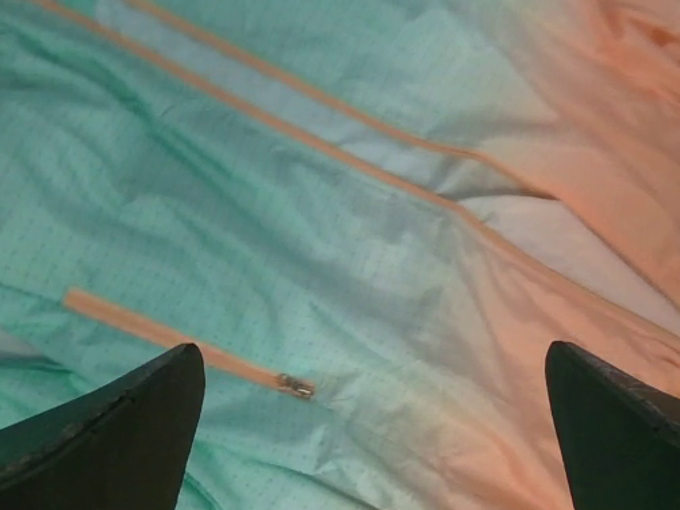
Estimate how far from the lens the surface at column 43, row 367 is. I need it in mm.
324 mm.
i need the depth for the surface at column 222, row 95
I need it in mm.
391 mm.
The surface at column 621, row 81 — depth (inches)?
20.6 in.
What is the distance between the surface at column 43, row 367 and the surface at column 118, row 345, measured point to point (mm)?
40 mm.
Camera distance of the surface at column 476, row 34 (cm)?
44.1 cm.
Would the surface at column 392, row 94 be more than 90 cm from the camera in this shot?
No.
